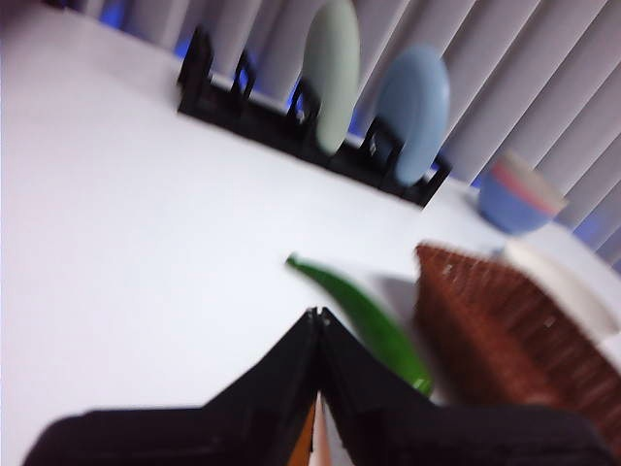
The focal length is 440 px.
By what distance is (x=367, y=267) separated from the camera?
0.47 metres

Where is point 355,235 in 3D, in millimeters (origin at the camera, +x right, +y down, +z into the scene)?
(44, 2, 519)

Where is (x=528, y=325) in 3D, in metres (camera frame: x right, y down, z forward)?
(0.223, 0.098, 0.470)

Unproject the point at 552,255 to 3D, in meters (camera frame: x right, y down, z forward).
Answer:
(0.480, 0.045, 0.907)

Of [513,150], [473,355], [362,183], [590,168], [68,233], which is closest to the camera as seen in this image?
[68,233]

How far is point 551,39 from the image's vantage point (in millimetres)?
874

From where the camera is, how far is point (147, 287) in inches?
11.48

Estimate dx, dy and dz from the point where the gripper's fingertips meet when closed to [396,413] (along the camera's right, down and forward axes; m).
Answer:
(0.010, -0.004, -0.076)

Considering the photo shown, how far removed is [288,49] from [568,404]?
64.5cm

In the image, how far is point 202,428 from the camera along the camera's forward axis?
5.4 cm

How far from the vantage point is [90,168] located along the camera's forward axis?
0.36m

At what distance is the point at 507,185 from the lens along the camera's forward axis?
80.4cm

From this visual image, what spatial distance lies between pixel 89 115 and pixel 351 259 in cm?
29.7

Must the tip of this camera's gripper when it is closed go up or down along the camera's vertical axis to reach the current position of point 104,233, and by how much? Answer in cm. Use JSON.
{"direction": "up", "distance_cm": 2.7}

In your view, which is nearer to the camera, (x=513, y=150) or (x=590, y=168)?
(x=513, y=150)

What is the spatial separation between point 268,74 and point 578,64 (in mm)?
657

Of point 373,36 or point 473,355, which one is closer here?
point 473,355

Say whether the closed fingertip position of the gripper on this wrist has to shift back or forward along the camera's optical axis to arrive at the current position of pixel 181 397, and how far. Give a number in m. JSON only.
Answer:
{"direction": "forward", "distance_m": 0.109}

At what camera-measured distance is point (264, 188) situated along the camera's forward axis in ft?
1.62

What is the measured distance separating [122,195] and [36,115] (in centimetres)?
11.8

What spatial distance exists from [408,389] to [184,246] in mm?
287

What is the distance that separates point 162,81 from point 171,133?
5.99 inches

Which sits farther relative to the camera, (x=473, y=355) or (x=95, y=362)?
(x=473, y=355)

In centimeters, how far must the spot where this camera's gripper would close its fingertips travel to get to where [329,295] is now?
25.8

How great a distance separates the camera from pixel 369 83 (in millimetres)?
834

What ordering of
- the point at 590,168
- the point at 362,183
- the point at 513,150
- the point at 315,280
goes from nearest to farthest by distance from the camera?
the point at 315,280
the point at 362,183
the point at 513,150
the point at 590,168

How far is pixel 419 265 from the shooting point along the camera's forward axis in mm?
401
